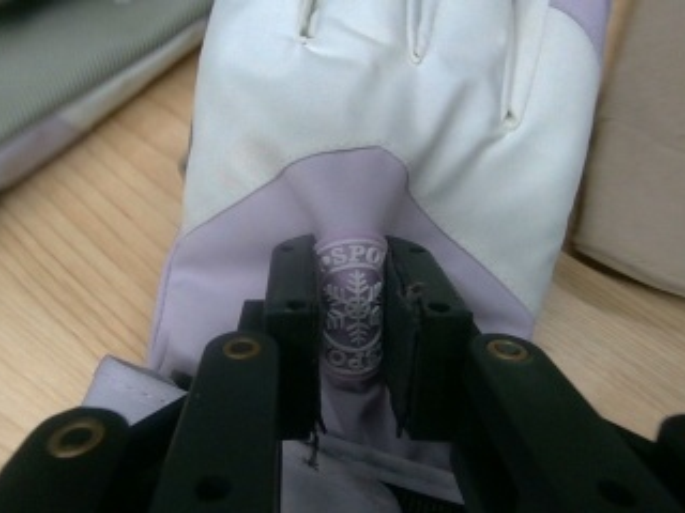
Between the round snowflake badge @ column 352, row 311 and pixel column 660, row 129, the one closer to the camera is the round snowflake badge @ column 352, row 311.
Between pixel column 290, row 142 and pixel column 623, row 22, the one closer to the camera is pixel column 290, row 142.
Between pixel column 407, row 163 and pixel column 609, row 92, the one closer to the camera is pixel column 407, row 163.
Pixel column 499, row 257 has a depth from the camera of 11.2 cm.
